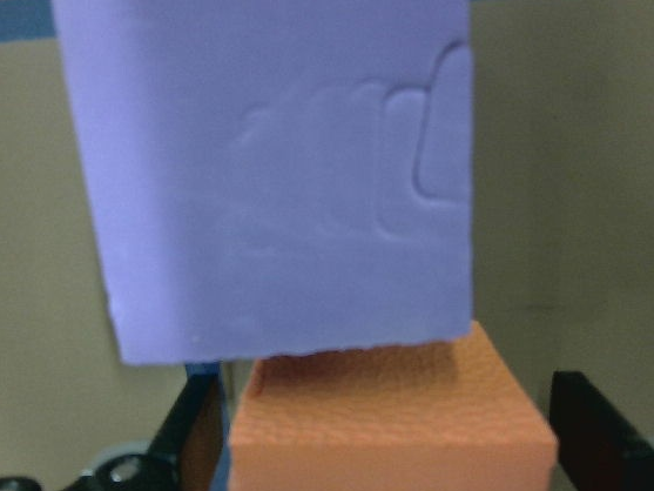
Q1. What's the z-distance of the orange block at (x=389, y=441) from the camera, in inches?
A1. 3.8in.

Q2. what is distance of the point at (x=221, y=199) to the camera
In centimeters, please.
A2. 8.4cm.

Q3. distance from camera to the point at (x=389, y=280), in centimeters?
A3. 8.6cm.

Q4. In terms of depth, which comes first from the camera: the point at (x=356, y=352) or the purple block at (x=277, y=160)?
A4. The purple block at (x=277, y=160).

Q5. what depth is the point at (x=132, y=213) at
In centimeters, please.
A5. 8.5cm.

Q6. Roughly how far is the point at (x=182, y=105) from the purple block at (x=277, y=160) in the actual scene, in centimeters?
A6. 1.6cm.

